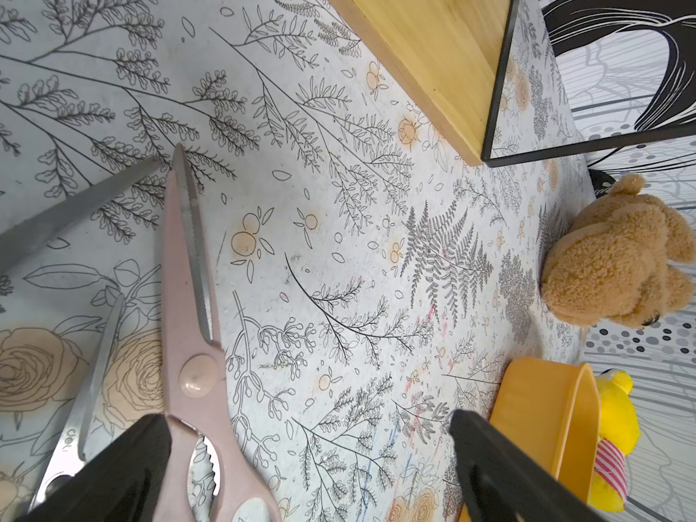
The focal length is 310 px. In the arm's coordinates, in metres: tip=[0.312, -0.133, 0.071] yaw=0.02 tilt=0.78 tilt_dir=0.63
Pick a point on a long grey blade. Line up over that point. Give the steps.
Long grey blade: pixel (191, 215)
Going straight down, the gripper lands at: (228, 368)
Error right in the picture: about -0.015 m
Error up in the picture: about 0.063 m
Picture right, in the arm's axes = (cos(yaw), sin(yaw)) = (cos(0.02), sin(0.02)) = (1.000, 0.020)
Picture up, in the arm's axes = (-sin(yaw), cos(yaw)) = (-0.020, 1.000)
Move = error right * picture right + error up * picture up = -0.015 * (1.000, 0.020) + 0.063 * (-0.020, 1.000) = (-0.016, 0.063) m
Goal = tip + move = (0.312, -0.133) + (-0.016, 0.063) = (0.296, -0.070) m
Distance to move = sqrt((-0.016)^2 + 0.063^2) = 0.065 m
Already lined up (within 0.02 m)? 0.065 >= 0.02, so no
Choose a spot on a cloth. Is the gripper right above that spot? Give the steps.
Cloth: pixel (378, 249)
Going straight down, the gripper lands at: (228, 368)
Error right in the picture: about 0.110 m
Error up in the picture: about 0.047 m
Picture right, in the arm's axes = (cos(yaw), sin(yaw)) = (cos(0.02), sin(0.02)) = (1.000, 0.020)
Picture up, in the arm's axes = (-sin(yaw), cos(yaw)) = (-0.020, 1.000)
Move = error right * picture right + error up * picture up = 0.110 * (1.000, 0.020) + 0.047 * (-0.020, 1.000) = (0.109, 0.049) m
Goal = tip + move = (0.312, -0.133) + (0.109, 0.049) = (0.421, -0.084) m
Distance to move = sqrt(0.109^2 + 0.049^2) = 0.120 m
Lined up (within 0.02 m)? 0.120 >= 0.02, so no
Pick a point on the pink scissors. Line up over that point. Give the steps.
Pink scissors: pixel (194, 356)
Going straight down, the gripper lands at: (228, 368)
Error right in the picture: about -0.015 m
Error up in the picture: about 0.009 m
Picture right, in the arm's axes = (cos(yaw), sin(yaw)) = (cos(0.02), sin(0.02)) = (1.000, 0.020)
Picture up, in the arm's axes = (-sin(yaw), cos(yaw)) = (-0.020, 1.000)
Move = error right * picture right + error up * picture up = -0.015 * (1.000, 0.020) + 0.009 * (-0.020, 1.000) = (-0.015, 0.009) m
Goal = tip + move = (0.312, -0.133) + (-0.015, 0.009) = (0.297, -0.124) m
Distance to move = sqrt((-0.015)^2 + 0.009^2) = 0.017 m
Already lined up (within 0.02 m)? 0.017 < 0.02, so yes
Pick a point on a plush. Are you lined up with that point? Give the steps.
Plush: pixel (611, 277)
Going straight down, the gripper lands at: (228, 368)
Error right in the picture: about 0.426 m
Error up in the picture: about 0.009 m
Picture right, in the arm's axes = (cos(yaw), sin(yaw)) = (cos(0.02), sin(0.02)) = (1.000, 0.020)
Picture up, in the arm's axes = (-sin(yaw), cos(yaw)) = (-0.020, 1.000)
Move = error right * picture right + error up * picture up = 0.426 * (1.000, 0.020) + 0.009 * (-0.020, 1.000) = (0.426, 0.018) m
Goal = tip + move = (0.312, -0.133) + (0.426, 0.018) = (0.738, -0.115) m
Distance to move = sqrt(0.426^2 + 0.018^2) = 0.426 m
Lined up (within 0.02 m)? 0.426 >= 0.02, so no
